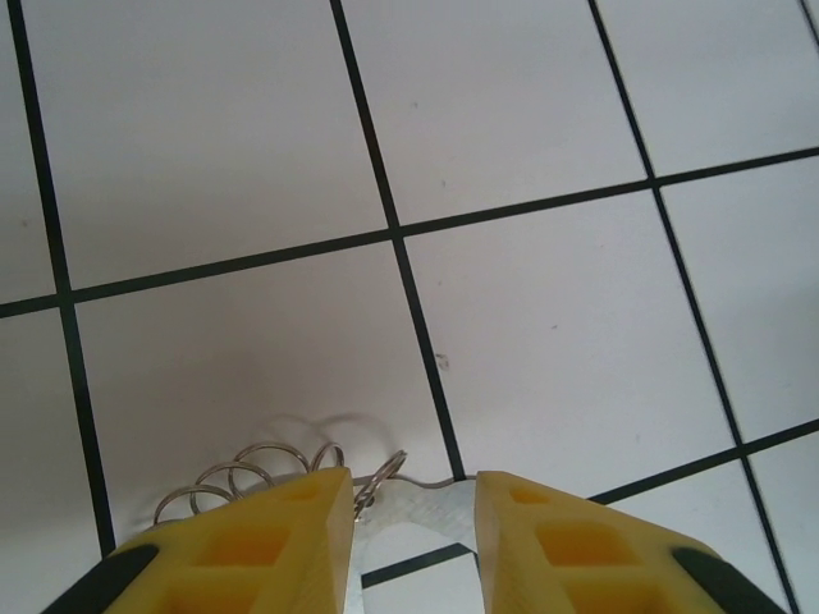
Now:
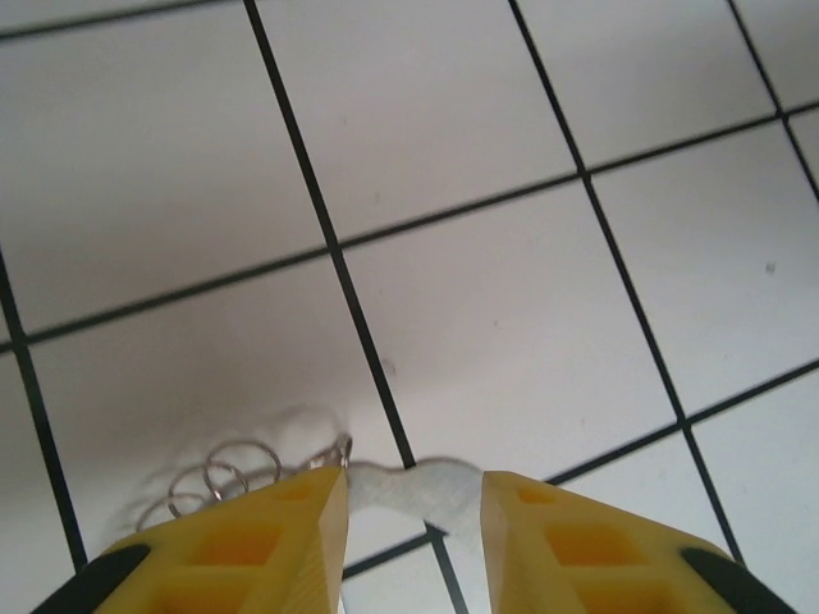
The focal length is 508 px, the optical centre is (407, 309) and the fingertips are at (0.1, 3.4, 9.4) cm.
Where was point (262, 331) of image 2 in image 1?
[314, 314]
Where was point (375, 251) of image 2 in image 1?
[438, 240]
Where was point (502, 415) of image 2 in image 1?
[556, 428]
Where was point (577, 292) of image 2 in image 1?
[640, 303]
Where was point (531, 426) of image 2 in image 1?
[585, 442]
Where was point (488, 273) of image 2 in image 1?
[551, 274]
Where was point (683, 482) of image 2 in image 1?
[738, 511]
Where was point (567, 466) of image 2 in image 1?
[618, 486]
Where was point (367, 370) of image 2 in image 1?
[421, 366]
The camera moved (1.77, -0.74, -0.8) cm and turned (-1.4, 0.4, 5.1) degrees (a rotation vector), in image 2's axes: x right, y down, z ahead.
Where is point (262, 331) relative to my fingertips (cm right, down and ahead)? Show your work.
In image 1: (314, 314)
Lens distortion: small
With the camera's turn undone = (314, 314) rotated by (1.4, -0.4, -5.1) degrees = (311, 310)
Parallax in x = 311 - 262 = 49 px
Pixels from centre = 311 - 407 = -96 px
Depth = (focal length * move right - pixels from centre * move ahead) / parallax = (508 * 1.77 - (-96) * (-0.8)) / 49 = (899.16 - 76.8) / 49 = 822.36 / 49 = 16.8 cm
Right of the camera = (x - centre x) * depth / focal length = (262 - 407) * 16.8 / 508 = -4.8 cm
Down from the camera = (y - centre y) * depth / focal length = (331 - 309) * 16.8 / 508 = 0.7 cm
Offset = (right, down, depth) - fingertips = (-4.8, 0.7, 16.8) - (0.1, 3.4, 9.4) = (-4.9, -2.7, 7.4) cm
Between the fingers? no
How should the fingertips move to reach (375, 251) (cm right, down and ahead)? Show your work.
In image 1: (438, 240)
Lens distortion: small
With the camera's turn undone = (438, 240) rotated by (1.4, -0.4, -5.1) degrees = (428, 225)
Parallax in x = 428 - 375 = 53 px
Pixels from centre = 428 - 407 = 21 px
Depth = (focal length * move right - pixels from centre * move ahead) / parallax = (508 * 1.77 - 21 * (-0.8)) / 53 = (899.16 - (-16.8)) / 53 = 915.96 / 53 = 17.3 cm
Right of the camera = (x - centre x) * depth / focal length = (375 - 407) * 17.3 / 508 = -1.1 cm
Down from the camera = (y - centre y) * depth / focal length = (251 - 309) * 17.3 / 508 = -2.0 cm
Offset = (right, down, depth) - fingertips = (-1.1, -2.0, 17.3) - (0.1, 3.4, 9.4) = (-1.2, -5.4, 7.9) cm
Between the fingers? no
